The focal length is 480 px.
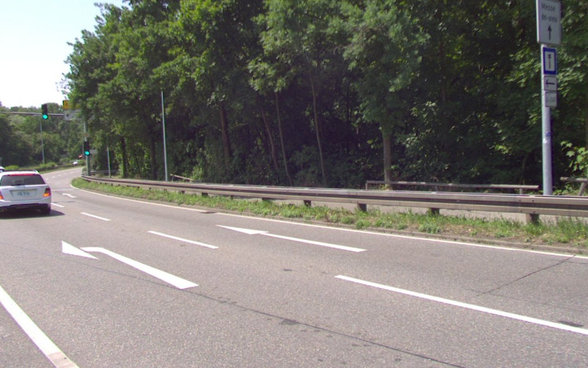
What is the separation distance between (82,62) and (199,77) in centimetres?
1631

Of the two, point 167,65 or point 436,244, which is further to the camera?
point 167,65

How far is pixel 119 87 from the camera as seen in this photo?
1133 inches

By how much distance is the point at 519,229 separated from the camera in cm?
866

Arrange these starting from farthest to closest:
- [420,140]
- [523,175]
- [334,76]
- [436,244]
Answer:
[334,76] > [420,140] > [523,175] > [436,244]

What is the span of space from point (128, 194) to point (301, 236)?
609 inches

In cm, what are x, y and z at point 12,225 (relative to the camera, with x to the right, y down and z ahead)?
(-753, 108, 1260)

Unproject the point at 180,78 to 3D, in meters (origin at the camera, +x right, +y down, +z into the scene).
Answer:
(-4.56, -4.11, 18.85)

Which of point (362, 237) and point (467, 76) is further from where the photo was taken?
point (467, 76)

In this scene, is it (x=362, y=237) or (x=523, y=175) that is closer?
(x=362, y=237)

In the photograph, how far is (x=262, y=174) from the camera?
20.5 meters

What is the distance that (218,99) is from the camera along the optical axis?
1933 centimetres

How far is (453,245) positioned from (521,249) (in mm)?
1079

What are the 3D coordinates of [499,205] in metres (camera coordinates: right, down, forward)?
(3.80, 0.38, 8.93)

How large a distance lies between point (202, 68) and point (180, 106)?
12214 mm

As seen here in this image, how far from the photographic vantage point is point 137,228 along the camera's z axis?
1167 cm

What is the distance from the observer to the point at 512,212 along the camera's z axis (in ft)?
28.6

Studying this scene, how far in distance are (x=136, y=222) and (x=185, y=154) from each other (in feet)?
49.7

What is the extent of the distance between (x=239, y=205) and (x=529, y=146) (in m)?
8.45

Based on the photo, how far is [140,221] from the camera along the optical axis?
13.3m

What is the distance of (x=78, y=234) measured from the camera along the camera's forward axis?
428 inches

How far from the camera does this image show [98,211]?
1659 centimetres

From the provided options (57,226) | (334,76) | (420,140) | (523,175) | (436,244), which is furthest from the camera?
(334,76)
